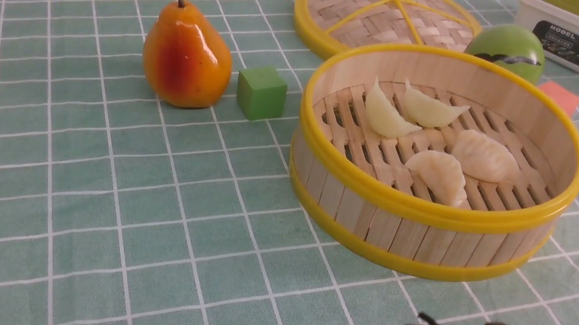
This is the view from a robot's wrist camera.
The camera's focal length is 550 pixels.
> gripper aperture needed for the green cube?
46 millimetres.
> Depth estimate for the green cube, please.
491 millimetres.
